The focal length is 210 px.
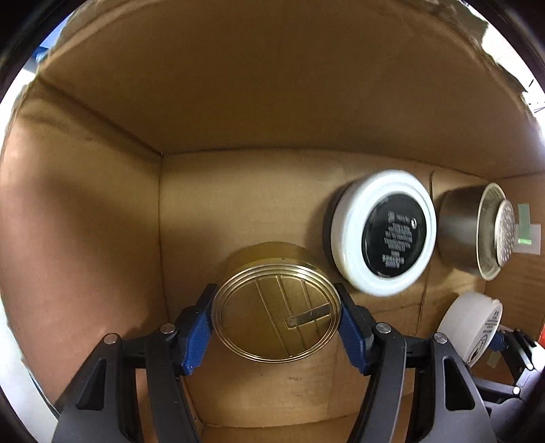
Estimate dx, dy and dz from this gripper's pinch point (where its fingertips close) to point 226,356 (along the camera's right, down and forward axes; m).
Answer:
(-0.035, 0.060, 0.004)

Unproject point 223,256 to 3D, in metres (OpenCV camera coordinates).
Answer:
(-0.031, 0.015, 0.124)

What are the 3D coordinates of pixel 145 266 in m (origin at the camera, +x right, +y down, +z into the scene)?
(-0.080, 0.022, 0.111)

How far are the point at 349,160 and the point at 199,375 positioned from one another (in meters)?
0.201

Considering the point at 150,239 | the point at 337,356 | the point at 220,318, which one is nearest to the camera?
the point at 220,318

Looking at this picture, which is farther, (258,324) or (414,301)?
(414,301)

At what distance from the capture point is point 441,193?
0.126 m

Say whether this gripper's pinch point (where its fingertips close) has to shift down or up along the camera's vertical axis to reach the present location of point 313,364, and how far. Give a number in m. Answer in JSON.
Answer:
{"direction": "down", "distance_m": 0.068}

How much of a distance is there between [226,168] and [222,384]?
168 mm

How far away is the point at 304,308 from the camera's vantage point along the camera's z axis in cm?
9.5

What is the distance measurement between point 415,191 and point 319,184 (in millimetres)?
59

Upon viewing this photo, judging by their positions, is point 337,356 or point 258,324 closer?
point 258,324

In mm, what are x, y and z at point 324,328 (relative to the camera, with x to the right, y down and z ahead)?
(26, 50, 98)

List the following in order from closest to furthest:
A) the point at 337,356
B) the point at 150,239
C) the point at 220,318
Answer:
the point at 220,318 → the point at 150,239 → the point at 337,356

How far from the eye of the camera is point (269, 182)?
0.122m

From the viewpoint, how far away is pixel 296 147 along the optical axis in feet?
0.392

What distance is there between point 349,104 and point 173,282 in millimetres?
143

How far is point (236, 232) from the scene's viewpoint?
12.3 cm

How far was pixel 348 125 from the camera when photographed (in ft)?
0.301

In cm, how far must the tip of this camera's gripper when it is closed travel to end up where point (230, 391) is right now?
10.9

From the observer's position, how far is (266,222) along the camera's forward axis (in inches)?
4.86

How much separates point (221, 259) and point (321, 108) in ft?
0.324

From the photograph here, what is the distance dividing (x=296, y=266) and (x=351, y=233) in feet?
0.107

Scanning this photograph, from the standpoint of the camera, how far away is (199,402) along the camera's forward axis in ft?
0.457

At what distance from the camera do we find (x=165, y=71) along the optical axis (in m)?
0.045

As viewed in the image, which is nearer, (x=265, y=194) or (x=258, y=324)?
(x=258, y=324)

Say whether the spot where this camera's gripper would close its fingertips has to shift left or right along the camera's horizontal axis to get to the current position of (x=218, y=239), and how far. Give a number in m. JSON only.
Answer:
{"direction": "left", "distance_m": 0.033}
